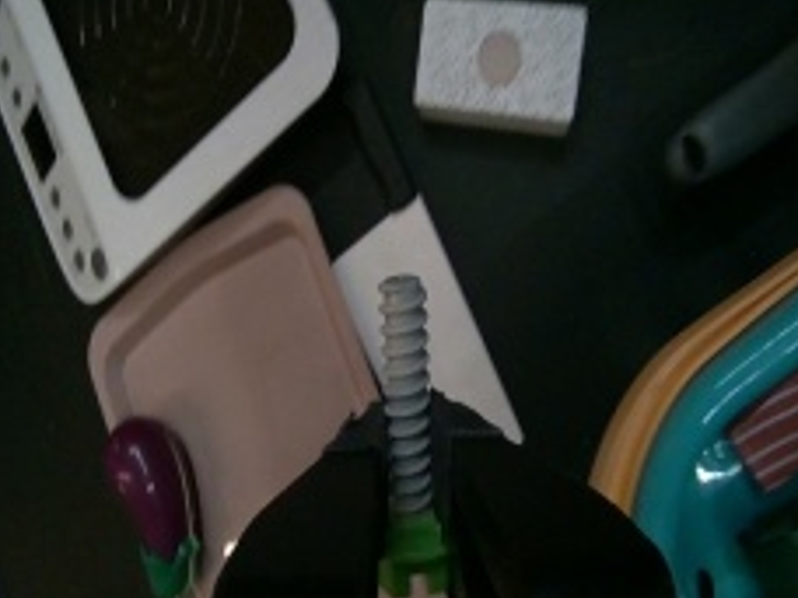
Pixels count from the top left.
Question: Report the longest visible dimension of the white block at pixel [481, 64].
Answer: It's about 6.9 centimeters long.

